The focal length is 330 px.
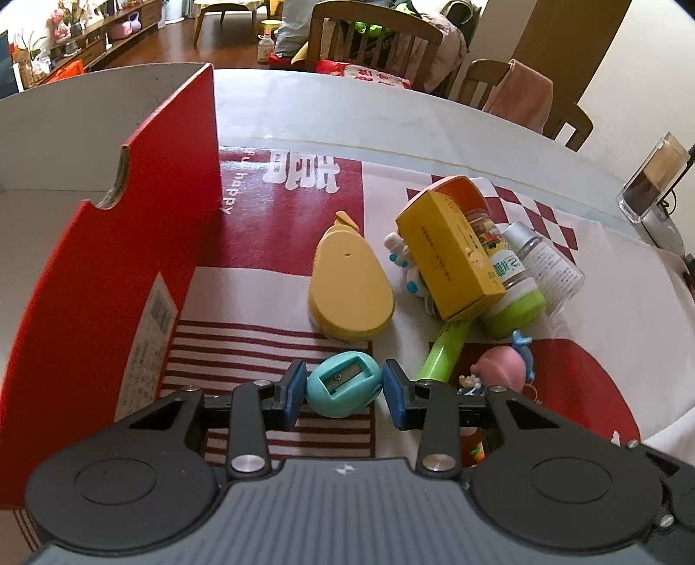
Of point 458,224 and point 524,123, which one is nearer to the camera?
point 458,224

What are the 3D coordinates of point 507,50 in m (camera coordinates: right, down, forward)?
(0.992, -1.449, 1.385)

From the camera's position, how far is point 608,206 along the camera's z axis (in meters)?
0.37

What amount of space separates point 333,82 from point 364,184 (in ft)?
0.71

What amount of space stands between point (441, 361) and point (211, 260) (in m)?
0.15

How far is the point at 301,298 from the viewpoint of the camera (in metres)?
0.19

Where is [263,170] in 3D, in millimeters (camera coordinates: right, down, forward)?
(-65, -97, 246)

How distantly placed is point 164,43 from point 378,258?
366.5cm

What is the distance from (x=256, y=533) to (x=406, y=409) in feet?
0.22

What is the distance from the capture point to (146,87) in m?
0.14

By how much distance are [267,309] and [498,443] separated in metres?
0.14

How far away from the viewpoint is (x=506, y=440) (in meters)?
0.06

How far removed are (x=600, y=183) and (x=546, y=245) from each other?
0.41 metres

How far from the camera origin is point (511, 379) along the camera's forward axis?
0.518ft

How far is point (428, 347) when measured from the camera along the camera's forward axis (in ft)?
0.63

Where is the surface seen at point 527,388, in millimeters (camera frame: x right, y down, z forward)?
(121, 65, 183)

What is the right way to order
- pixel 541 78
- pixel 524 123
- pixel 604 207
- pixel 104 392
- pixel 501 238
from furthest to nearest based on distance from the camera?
pixel 524 123
pixel 541 78
pixel 604 207
pixel 501 238
pixel 104 392

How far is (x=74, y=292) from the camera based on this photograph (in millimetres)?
72

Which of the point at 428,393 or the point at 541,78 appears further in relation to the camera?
the point at 541,78

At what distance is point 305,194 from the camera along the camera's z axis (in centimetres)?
24.0

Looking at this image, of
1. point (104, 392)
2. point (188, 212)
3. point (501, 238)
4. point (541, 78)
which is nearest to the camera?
point (104, 392)

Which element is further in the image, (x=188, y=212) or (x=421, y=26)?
(x=421, y=26)

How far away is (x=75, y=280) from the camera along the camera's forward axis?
0.07 m
